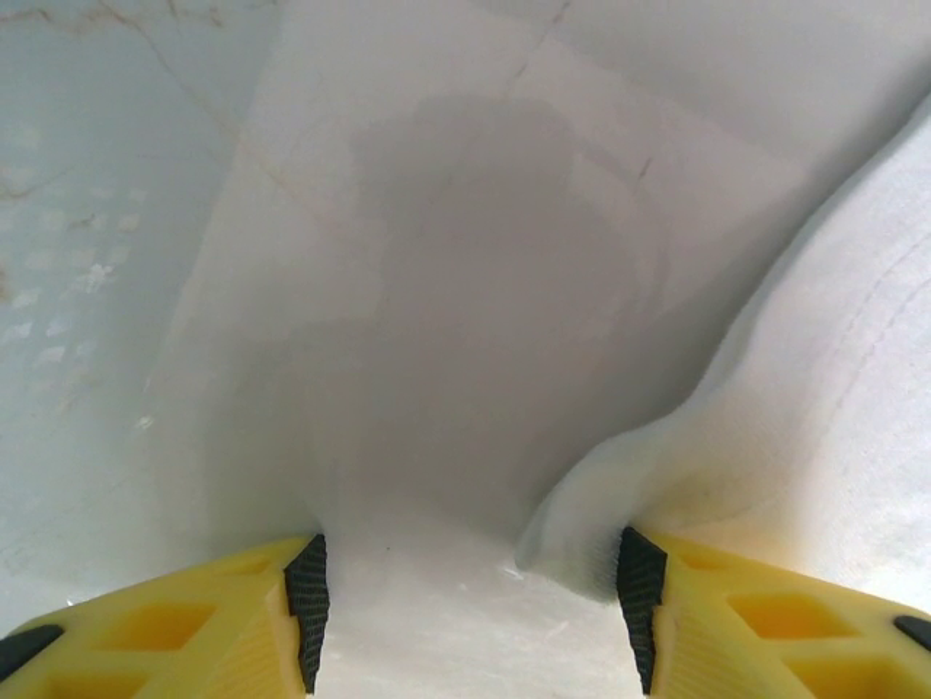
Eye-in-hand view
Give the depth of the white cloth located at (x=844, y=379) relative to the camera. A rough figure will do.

~8 centimetres

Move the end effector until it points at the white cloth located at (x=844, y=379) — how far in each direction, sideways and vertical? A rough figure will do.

Right 5 centimetres and up 3 centimetres

